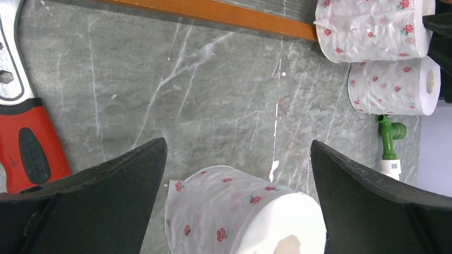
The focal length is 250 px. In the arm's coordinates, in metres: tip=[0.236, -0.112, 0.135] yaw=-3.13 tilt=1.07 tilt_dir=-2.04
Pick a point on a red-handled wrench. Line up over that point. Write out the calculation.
Red-handled wrench: pixel (33, 161)
Going straight down, the gripper lands at: (157, 132)
Gap right in the image ≈ -0.093 m
Gap up in the image ≈ -0.017 m
Image right, in the arm's axes = (cos(yaw), sin(yaw)) = (cos(-3.13), sin(-3.13)) = (-1.000, -0.012)
Image up, in the arm's axes = (-sin(yaw), cos(yaw)) = (0.012, -1.000)
Move = gap right * image right + gap up * image up = -0.093 * (-1.000, -0.012) + (-0.017) * (0.012, -1.000) = (0.093, 0.018) m
Goal = tip + move = (0.236, -0.112) + (0.093, 0.018) = (0.329, -0.094) m
Distance to move = sqrt(0.093^2 + 0.018^2) = 0.095 m
Lined up before moving (within 0.02 m)? 0.095 >= 0.02, so no
